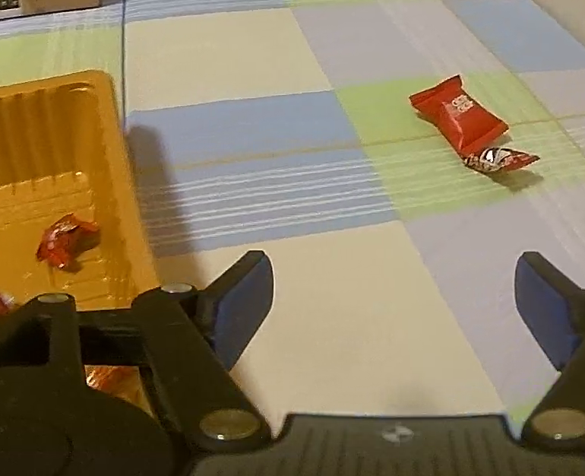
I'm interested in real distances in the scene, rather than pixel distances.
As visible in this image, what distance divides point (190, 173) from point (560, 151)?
28.5 centimetres

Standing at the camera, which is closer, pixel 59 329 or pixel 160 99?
pixel 59 329

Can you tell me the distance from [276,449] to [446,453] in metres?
0.019

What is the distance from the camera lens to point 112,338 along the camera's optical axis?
9.7 centimetres

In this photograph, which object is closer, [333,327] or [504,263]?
[333,327]

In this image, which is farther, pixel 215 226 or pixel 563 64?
pixel 563 64

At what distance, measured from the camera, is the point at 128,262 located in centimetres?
27.3

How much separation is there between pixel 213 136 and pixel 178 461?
1.216 ft

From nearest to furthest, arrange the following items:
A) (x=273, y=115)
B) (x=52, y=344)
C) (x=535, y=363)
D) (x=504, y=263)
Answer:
1. (x=52, y=344)
2. (x=535, y=363)
3. (x=504, y=263)
4. (x=273, y=115)

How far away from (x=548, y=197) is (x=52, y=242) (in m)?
0.337

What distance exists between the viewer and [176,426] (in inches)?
2.77

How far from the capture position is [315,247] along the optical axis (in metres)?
0.353

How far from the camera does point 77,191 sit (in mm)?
378

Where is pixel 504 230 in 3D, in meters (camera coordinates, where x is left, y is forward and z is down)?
(-0.141, 0.362, -0.003)

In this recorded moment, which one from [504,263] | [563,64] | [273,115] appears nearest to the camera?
[504,263]

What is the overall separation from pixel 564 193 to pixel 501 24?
9.81 inches

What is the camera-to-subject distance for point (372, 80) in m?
0.466

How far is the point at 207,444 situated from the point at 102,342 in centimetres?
3.9

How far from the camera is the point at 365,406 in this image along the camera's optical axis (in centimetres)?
28.6

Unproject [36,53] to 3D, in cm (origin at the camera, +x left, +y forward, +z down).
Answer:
(25.0, 48.2, -16.0)

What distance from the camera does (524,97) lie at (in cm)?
45.9

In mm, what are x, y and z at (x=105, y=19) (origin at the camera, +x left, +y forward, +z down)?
(197, 525, -209)

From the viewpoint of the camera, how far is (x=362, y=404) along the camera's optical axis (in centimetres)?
28.7
